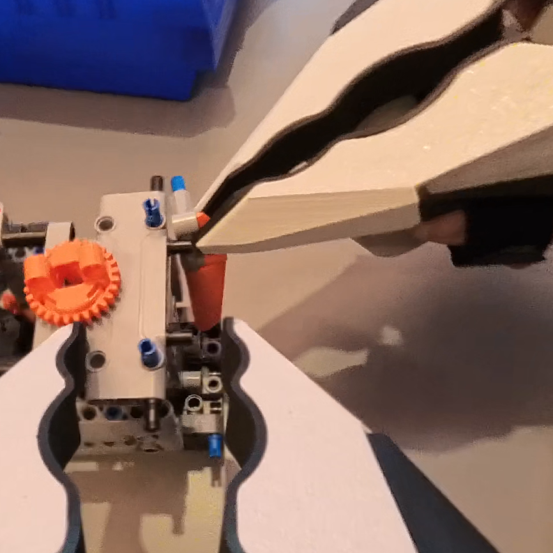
the spot at pixel <209, 137> distance to camera: 32.2 cm
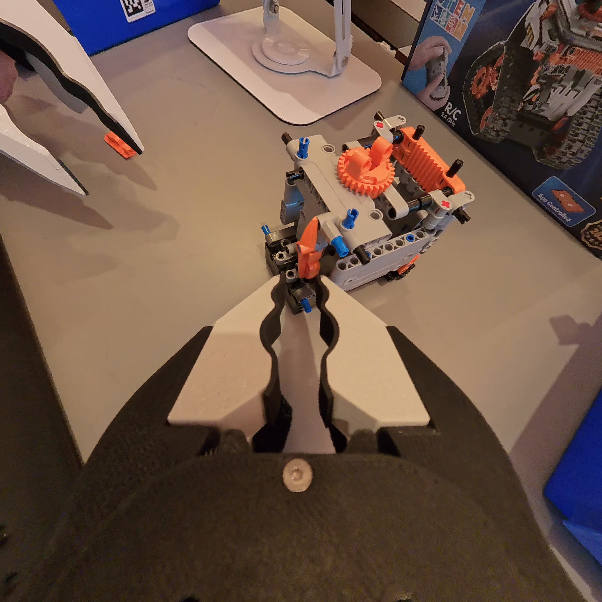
the spot at pixel <337, 137> distance to camera: 28.6 cm
